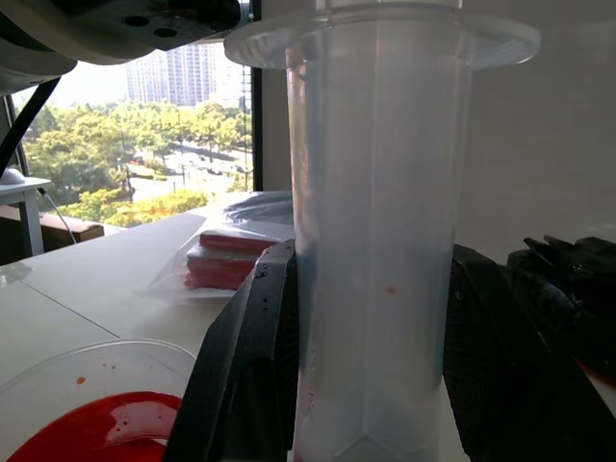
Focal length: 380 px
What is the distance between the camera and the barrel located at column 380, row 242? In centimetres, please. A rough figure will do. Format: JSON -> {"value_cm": 7}
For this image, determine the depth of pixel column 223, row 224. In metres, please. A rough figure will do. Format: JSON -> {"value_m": 0.51}
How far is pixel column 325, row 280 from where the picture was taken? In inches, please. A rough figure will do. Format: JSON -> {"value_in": 3}
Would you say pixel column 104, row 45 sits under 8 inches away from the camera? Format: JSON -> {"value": true}
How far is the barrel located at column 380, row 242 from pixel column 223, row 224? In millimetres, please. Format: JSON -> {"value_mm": 458}
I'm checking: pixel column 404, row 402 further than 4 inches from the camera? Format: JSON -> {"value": false}
